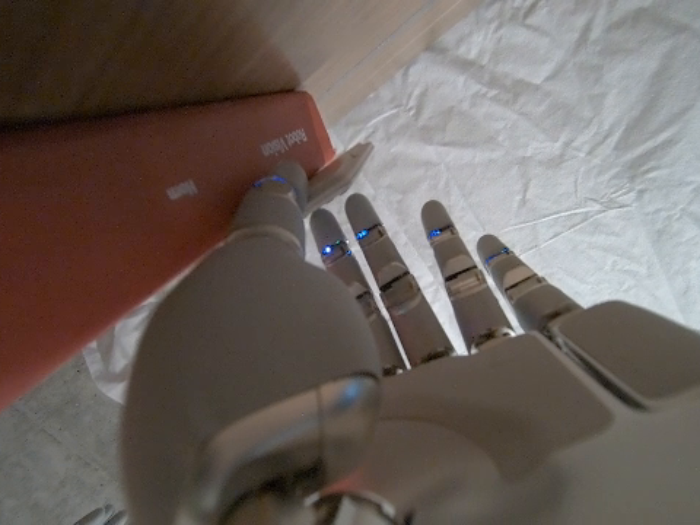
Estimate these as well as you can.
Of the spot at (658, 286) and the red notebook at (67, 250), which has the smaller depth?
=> the red notebook at (67, 250)
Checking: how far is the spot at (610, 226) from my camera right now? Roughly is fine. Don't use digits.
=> forty-eight centimetres
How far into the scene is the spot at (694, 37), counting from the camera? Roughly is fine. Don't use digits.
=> thirty-seven centimetres
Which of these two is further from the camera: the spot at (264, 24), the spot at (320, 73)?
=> the spot at (320, 73)
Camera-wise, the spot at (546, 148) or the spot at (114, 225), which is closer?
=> the spot at (114, 225)
